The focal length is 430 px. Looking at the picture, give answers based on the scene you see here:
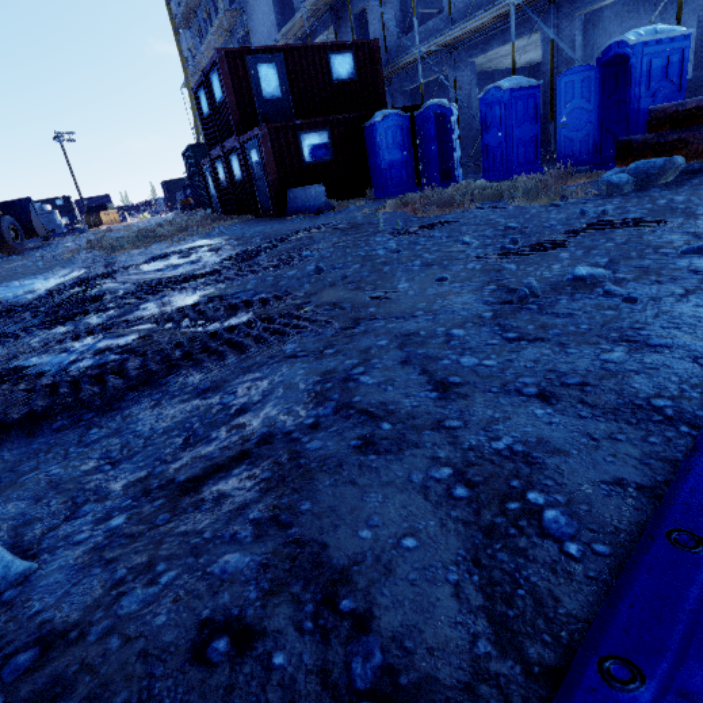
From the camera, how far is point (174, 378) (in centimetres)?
280

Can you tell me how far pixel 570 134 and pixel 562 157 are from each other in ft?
1.51

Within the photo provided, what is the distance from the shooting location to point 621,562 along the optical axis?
1006 mm

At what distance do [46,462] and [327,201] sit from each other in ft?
34.6

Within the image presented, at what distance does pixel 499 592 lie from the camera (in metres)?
0.98

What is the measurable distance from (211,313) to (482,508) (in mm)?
3343

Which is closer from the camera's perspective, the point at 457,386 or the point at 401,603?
the point at 401,603

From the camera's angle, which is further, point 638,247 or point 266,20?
point 266,20

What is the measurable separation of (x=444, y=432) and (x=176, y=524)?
0.96m

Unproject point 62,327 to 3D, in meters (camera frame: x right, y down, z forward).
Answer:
(-3.15, -0.27, 4.61)

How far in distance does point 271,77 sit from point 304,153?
3613 millimetres

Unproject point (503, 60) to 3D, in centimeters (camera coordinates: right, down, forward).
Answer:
(657, -1268, 1881)

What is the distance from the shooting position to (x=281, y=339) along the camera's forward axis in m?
2.95

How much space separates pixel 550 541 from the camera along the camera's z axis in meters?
1.09

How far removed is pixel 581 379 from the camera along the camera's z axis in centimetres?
175

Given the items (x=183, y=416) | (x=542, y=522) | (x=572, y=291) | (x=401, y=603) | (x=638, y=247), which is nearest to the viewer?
(x=401, y=603)

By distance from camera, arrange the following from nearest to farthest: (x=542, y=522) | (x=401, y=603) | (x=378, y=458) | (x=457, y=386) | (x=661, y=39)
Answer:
(x=401, y=603), (x=542, y=522), (x=378, y=458), (x=457, y=386), (x=661, y=39)

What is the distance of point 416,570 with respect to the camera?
41.9 inches

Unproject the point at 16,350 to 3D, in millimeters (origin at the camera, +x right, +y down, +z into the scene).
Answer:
(-3103, -15, 3913)

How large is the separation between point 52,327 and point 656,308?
18.1ft

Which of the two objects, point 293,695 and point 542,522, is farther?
point 542,522

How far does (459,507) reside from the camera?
123cm

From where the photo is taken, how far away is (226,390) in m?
2.43
